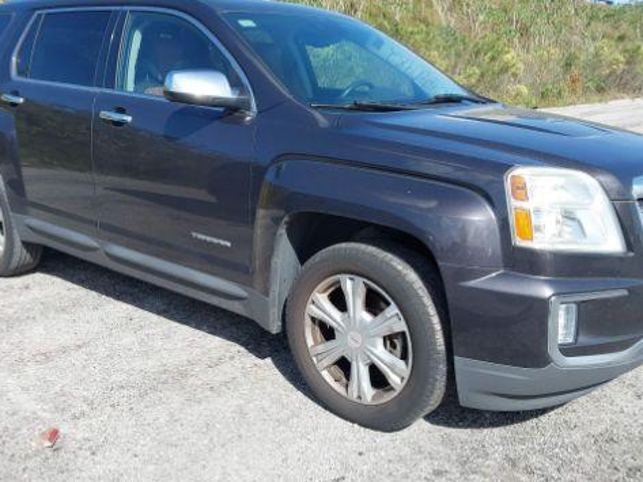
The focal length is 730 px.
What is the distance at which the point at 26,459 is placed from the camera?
2.97 metres

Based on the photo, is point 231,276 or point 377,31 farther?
point 377,31

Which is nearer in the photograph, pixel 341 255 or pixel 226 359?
pixel 341 255

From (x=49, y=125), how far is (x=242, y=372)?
1.98 m

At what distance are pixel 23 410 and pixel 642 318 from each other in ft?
8.94

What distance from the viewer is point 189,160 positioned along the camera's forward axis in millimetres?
3634

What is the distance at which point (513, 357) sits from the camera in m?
2.78

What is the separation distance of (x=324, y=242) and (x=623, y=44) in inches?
969

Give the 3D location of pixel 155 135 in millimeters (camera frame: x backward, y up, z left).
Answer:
(-3784, 550, 861)

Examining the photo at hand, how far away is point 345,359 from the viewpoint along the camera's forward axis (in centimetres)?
335

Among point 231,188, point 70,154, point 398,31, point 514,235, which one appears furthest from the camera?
point 398,31

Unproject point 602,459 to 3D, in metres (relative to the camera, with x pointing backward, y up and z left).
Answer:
(-3.03, -0.91, -1.17)

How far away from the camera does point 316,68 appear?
3849mm

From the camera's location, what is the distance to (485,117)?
3.54 metres

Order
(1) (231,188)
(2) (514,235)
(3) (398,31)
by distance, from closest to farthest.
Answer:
(2) (514,235)
(1) (231,188)
(3) (398,31)

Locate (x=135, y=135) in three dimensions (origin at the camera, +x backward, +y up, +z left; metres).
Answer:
(-3.89, 0.56, 0.99)

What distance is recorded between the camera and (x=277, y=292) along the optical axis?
3464 millimetres

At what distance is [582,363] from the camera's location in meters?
2.81

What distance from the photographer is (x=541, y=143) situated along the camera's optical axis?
305 cm

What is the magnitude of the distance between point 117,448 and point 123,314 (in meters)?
1.58

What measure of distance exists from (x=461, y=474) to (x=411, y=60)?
2.56m

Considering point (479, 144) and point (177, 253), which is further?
point (177, 253)

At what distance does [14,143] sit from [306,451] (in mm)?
2963
